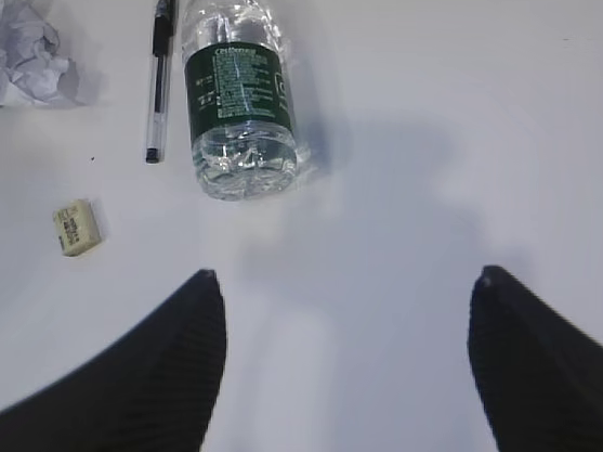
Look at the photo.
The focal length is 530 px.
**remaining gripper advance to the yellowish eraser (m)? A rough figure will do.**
roughly 0.21 meters

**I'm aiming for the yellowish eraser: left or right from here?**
left

